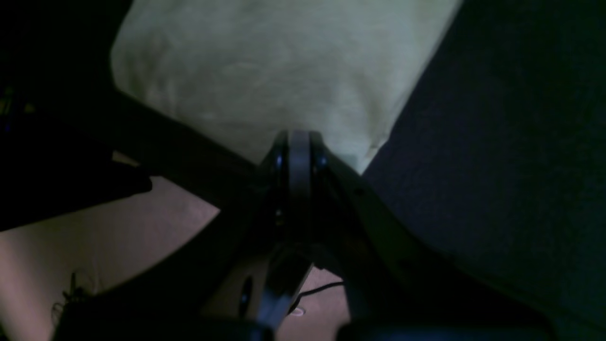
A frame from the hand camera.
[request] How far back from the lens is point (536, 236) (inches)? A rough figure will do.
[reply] ~6 in
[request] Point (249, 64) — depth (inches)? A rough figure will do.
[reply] ~7 in
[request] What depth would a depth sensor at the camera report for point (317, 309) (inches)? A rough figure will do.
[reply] ~44 in
